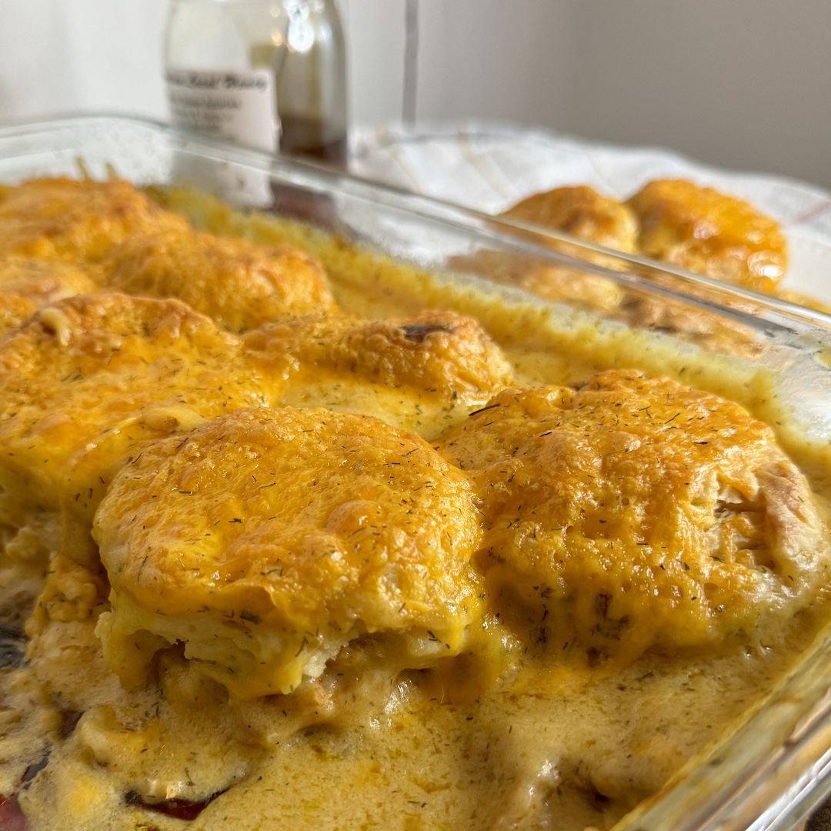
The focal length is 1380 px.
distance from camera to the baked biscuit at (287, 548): 0.26 metres
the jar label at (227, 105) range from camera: 0.45 metres
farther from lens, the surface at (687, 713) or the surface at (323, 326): the surface at (323, 326)
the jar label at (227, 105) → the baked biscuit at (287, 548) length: 0.23 metres
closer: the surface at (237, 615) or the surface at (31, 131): the surface at (237, 615)
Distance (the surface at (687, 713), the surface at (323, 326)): 0.13 metres
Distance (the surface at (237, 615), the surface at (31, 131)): 0.26 metres
